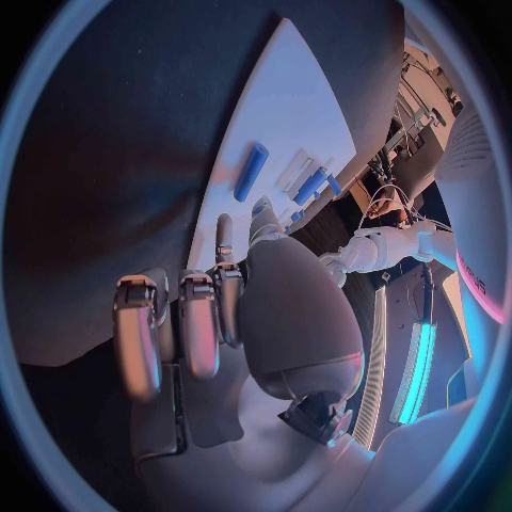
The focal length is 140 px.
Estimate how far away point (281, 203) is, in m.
0.257
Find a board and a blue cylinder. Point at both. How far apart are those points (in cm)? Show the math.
Board: at (282, 96), depth ~ 8.1 cm
Blue cylinder: at (252, 172), depth ~ 11.4 cm
Gap in the image plane ~ 4.5 cm
Depth gap = 11.4 - 8.1 = 3.3 cm
Straight-line distance = sqrt(gap in the image plane**2 + depth gap**2) = sqrt(4.5**2 + 3.3**2) = 5.6 cm
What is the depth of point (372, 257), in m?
0.334
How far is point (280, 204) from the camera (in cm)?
25.9
